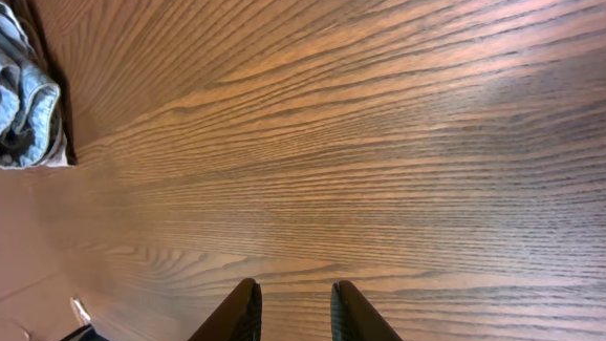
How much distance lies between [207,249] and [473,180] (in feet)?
0.937

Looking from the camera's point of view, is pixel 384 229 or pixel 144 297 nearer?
pixel 384 229

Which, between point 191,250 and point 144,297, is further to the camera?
point 144,297

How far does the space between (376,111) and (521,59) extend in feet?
0.249

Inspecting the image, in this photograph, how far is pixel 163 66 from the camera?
31.1 cm

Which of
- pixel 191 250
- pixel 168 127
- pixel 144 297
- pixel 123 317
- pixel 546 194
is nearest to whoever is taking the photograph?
pixel 546 194

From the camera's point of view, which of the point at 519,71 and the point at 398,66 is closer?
the point at 519,71

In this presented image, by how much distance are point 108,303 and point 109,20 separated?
1.888 feet

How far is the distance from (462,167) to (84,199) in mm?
581

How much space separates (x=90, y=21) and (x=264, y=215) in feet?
0.935

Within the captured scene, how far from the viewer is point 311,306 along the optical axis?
0.303 meters

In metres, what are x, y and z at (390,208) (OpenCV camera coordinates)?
(0.057, 0.025, 0.224)

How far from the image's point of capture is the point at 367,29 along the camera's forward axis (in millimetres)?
194

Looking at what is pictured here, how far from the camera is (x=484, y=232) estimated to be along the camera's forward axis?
19.4 cm

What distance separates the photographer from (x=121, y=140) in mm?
407

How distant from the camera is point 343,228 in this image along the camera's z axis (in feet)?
0.829

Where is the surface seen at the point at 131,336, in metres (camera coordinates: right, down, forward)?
(-0.339, 0.328, 0.657)

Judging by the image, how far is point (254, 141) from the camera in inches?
10.86

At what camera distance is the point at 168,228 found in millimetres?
412

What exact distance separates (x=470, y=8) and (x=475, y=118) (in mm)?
53

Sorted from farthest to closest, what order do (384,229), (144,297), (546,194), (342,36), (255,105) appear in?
(144,297), (255,105), (384,229), (342,36), (546,194)

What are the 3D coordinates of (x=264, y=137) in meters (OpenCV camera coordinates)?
(-0.030, -0.025, 0.267)

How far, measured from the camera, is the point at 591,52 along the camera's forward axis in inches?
5.66
